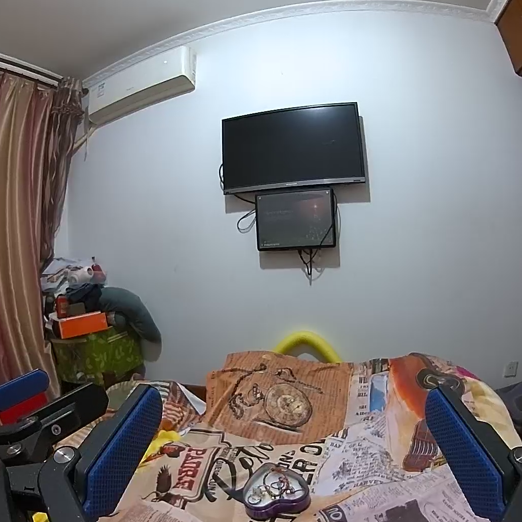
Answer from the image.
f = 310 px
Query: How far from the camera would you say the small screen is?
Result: From the lens, the small screen is about 1.50 metres away.
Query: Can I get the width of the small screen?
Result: The small screen is approximately 0.39 metres in width.
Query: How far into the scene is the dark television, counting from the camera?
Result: The depth at the dark television is 1.44 metres.
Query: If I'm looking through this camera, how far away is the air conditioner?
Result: The distance from the camera to the air conditioner comes out to 1.47 metres.
